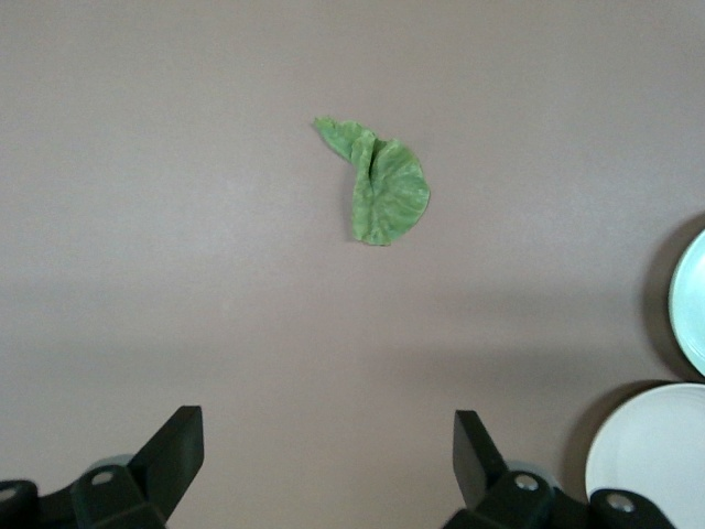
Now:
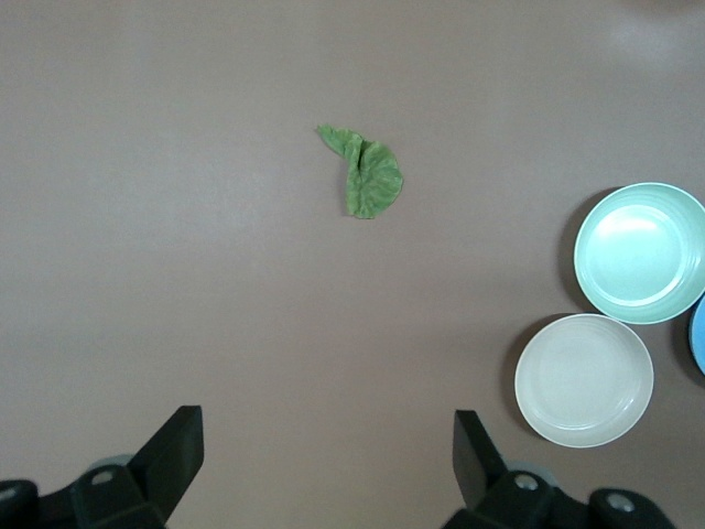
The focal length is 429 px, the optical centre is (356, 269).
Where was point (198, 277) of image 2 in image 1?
[150, 320]
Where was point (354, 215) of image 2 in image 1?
[362, 240]
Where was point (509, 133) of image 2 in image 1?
[576, 132]
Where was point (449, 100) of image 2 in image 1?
[495, 87]
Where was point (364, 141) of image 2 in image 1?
[377, 140]
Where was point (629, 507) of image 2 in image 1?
on the gripper
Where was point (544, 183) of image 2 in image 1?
[624, 200]
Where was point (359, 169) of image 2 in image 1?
[370, 177]
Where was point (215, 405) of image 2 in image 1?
hidden
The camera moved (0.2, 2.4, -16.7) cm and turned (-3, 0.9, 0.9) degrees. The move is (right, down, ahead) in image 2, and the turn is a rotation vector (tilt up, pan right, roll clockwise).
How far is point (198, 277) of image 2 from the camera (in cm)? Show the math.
Match in image 1: (150, 320)
Lens distortion: small
Corrected for the turn = (150, 320) rotated by (3, -0.9, -0.9) degrees = (143, 301)
Parallax in x = 143 - 198 = -55 px
Pixels from centre = 143 - 356 = -213 px
Depth = (focal length · move right - pixels from centre · move ahead) / parallax = (429 · 0.2 - (-213) · (-16.7)) / (-55) = (85.8 - 3557.1) / (-55) = -3471.3 / (-55) = 63.1 cm
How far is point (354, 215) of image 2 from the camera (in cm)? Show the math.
Match in image 1: (362, 240)
Lens distortion: small
Corrected for the turn = (362, 240) rotated by (3, -0.9, -0.9) degrees = (355, 217)
Parallax in y = 217 - 215 = 2 px, too small to triangulate
Depth ≈ 61.5 cm
